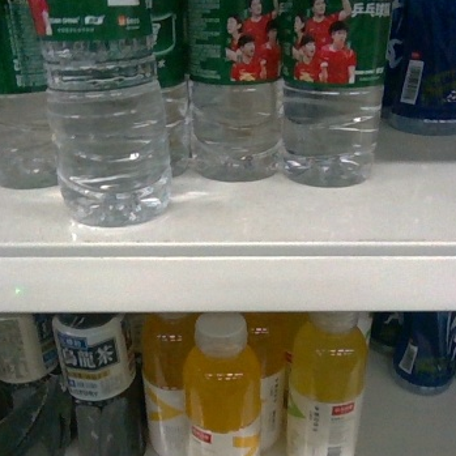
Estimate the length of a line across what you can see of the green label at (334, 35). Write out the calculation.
Physical size ≈ 6.2 cm
Edge pixels: (281, 35), (388, 35)
Size in the image = 388 − 281 = 107 px
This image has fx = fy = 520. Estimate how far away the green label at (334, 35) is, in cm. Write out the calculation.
Depth = focal length × physical size ÷ size in the image = 520 × 6.2 ÷ 107 = 30.1 cm
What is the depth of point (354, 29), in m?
0.288
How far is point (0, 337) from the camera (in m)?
0.443
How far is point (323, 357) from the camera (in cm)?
43.3
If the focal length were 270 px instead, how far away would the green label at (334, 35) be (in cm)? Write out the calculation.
Depth = focal length × physical size ÷ size in the image = 270 × 6.2 ÷ 107 = 15.6 cm
